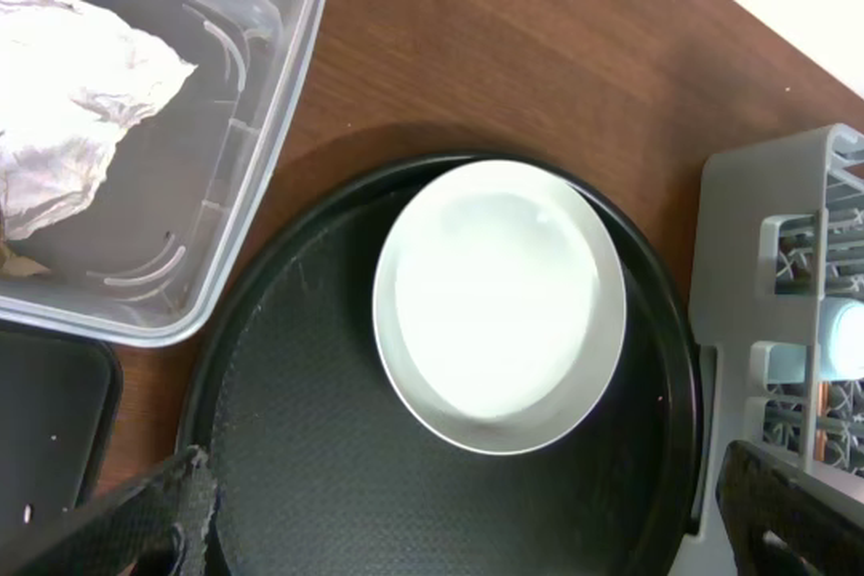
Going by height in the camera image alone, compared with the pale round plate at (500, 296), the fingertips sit lower.
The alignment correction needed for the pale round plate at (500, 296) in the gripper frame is 1.9 centimeters to the right and 8.7 centimeters down.
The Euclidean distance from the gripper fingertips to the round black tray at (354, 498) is 23.3 centimeters.
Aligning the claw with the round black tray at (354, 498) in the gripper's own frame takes 6.8 centimeters to the left and 16.9 centimeters down.
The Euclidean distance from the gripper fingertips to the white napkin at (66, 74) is 25.2 centimeters.
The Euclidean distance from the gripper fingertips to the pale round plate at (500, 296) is 25.9 centimeters.
